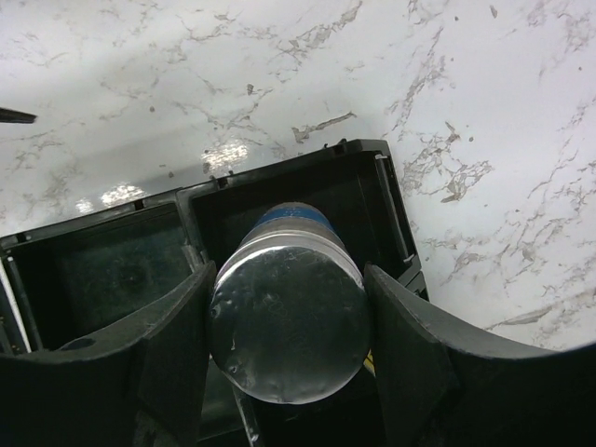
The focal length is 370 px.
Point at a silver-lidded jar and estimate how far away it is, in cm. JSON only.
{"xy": [289, 325], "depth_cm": 11.6}
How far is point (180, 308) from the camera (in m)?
0.099
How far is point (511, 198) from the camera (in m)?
0.360
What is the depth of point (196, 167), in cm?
34.5
